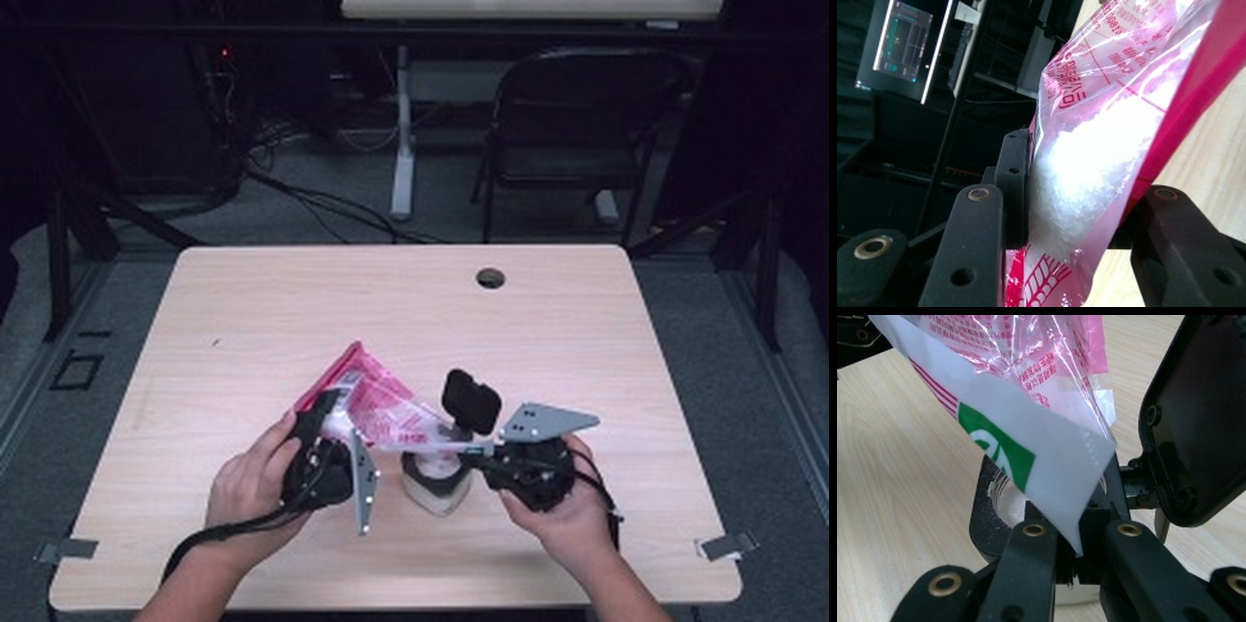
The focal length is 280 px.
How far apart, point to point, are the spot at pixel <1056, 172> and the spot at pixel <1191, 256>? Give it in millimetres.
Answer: The distance from the spot at pixel <1056, 172> to the spot at pixel <1191, 256> is 38 millimeters.
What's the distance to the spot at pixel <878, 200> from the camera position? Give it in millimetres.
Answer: Relative to the camera, the spot at pixel <878, 200> sits at a depth of 1632 millimeters.
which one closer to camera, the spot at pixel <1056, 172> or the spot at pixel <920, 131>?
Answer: Comparing how far the spot at pixel <1056, 172> and the spot at pixel <920, 131> are from the camera, the nearer is the spot at pixel <1056, 172>.
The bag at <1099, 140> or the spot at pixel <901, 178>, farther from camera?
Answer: Comparing the bag at <1099, 140> with the spot at pixel <901, 178>, the object at greater depth is the spot at pixel <901, 178>.
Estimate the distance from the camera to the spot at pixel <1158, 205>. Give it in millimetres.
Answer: The spot at pixel <1158, 205> sits 72 millimeters from the camera.
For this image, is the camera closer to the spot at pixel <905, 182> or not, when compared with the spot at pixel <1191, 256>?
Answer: no
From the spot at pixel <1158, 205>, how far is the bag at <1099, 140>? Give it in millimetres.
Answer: The direct distance between the spot at pixel <1158, 205> and the bag at <1099, 140> works out to 23 millimeters.
